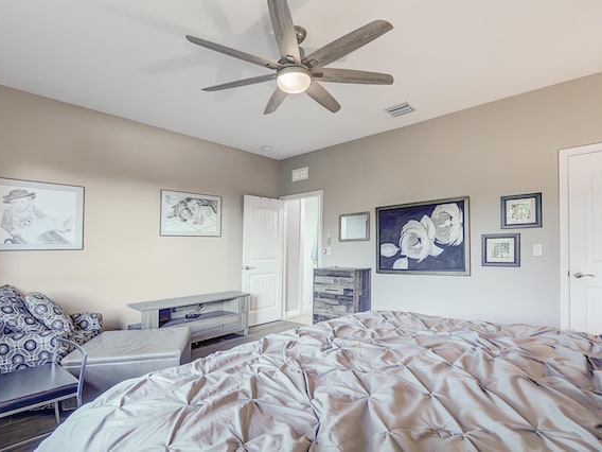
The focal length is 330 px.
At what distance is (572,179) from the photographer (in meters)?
3.14

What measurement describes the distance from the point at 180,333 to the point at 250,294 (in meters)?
1.84

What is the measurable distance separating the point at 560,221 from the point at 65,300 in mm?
4989

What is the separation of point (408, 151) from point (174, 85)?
2.83 m

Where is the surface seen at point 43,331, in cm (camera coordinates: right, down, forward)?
(-210, 86, 264)

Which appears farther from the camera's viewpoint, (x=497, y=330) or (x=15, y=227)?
(x=15, y=227)

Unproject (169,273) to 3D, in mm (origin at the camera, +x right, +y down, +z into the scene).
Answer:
(-1735, 619, 4300)

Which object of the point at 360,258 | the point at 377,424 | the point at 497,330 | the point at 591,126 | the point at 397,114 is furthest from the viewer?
the point at 360,258

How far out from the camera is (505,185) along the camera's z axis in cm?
351

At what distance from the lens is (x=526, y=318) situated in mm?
3335

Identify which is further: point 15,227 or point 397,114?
point 397,114

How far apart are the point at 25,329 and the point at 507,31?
430 cm

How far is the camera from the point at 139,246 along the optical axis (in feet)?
13.3

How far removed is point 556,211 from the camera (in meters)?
3.21

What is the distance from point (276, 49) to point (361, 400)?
8.15ft

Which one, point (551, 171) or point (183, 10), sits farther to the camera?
point (551, 171)

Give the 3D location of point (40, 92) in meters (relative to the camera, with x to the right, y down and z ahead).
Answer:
(-2.62, -1.34, 3.26)

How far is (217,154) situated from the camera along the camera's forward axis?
16.1 ft

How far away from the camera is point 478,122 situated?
368 centimetres

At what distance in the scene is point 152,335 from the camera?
313 cm

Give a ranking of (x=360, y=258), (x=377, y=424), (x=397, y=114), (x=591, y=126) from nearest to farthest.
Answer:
(x=377, y=424) < (x=591, y=126) < (x=397, y=114) < (x=360, y=258)

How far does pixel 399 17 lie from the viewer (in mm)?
2253

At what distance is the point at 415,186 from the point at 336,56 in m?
2.48
